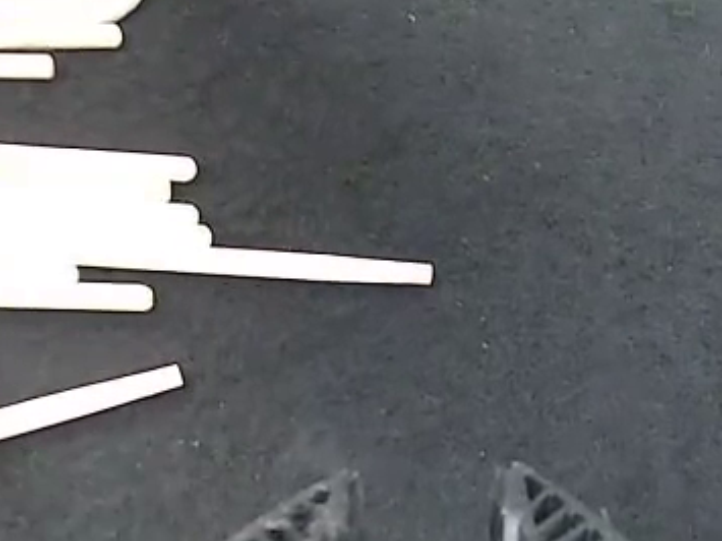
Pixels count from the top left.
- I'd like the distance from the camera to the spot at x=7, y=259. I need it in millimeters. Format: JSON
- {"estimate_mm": 221}
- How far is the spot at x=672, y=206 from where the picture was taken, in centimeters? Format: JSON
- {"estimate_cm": 25}
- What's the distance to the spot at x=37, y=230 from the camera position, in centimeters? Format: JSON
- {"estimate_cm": 22}
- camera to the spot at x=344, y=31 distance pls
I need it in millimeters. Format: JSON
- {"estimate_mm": 263}
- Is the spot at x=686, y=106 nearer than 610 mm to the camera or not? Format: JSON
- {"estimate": true}
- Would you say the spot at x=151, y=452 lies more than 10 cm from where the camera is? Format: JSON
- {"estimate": true}
